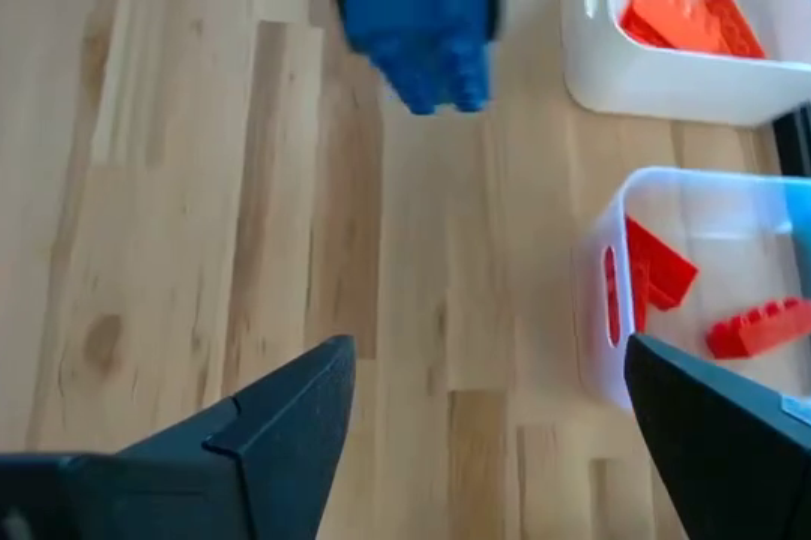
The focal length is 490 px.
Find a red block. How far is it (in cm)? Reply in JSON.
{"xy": [786, 321], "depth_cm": 31.9}
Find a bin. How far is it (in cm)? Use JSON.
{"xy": [631, 77], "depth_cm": 31.9}
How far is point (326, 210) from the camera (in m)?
0.313
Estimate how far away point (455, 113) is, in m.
0.346
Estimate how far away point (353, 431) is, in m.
0.287
